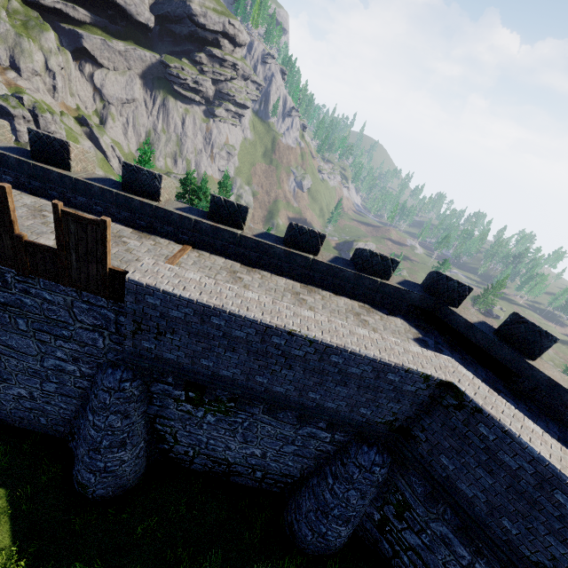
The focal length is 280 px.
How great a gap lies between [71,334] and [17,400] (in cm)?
483

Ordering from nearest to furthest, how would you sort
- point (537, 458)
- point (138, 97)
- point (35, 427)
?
point (537, 458), point (35, 427), point (138, 97)

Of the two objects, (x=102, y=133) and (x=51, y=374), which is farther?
(x=102, y=133)

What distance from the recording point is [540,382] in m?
8.89

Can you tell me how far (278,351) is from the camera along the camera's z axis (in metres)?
7.02

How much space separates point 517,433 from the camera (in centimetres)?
623

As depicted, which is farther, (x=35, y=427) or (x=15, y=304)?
(x=35, y=427)

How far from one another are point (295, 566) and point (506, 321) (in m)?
10.9

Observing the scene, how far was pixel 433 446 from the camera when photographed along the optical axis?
7.59 metres

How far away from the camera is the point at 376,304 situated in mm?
11047

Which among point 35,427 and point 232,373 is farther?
point 35,427

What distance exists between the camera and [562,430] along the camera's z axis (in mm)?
8469

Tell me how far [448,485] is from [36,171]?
15.4 m

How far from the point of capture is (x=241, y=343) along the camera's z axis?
702 centimetres

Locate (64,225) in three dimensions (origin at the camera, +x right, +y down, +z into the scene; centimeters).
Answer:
(-485, -128, 627)

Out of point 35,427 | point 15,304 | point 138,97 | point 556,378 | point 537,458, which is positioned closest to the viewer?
point 537,458

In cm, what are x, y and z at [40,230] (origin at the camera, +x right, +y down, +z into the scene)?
(-705, -155, 822)

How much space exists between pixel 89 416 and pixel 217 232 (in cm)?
707

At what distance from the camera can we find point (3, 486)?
30.5 feet

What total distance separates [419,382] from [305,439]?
470 centimetres

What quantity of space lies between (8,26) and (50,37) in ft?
20.4

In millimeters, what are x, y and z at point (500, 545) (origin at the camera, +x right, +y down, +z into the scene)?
(5110, 6155, 6688)

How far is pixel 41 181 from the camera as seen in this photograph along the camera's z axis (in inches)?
373
